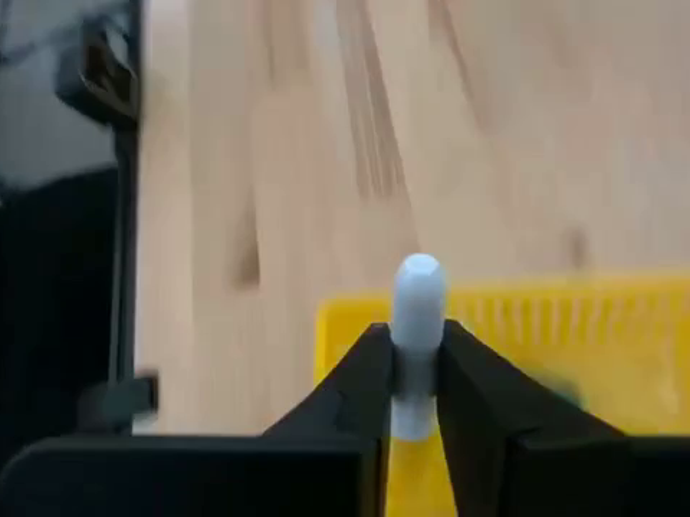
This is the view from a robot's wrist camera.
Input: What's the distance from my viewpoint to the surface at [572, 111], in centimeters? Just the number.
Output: 22.8
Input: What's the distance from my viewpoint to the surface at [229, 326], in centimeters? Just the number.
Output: 26.9
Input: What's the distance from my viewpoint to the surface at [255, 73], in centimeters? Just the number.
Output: 32.0
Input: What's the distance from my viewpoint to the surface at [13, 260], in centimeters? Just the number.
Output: 55.9
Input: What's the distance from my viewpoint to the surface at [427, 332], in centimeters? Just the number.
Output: 8.7
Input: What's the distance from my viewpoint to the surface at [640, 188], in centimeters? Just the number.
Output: 20.5
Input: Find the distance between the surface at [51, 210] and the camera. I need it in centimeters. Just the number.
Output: 58.8
